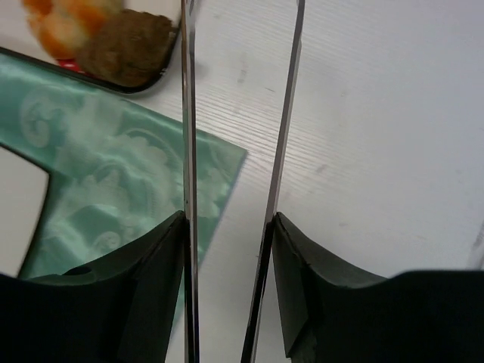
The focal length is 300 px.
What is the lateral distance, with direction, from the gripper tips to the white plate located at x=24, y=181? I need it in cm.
22.6cm to the left

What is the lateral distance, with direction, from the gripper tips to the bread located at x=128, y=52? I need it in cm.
9.3cm to the left

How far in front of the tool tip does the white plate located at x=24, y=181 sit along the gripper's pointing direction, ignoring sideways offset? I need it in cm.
About 11.7cm

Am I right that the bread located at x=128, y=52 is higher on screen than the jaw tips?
Yes

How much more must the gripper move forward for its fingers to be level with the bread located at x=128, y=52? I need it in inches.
About 6.7in

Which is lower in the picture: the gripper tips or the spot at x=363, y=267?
The spot at x=363, y=267

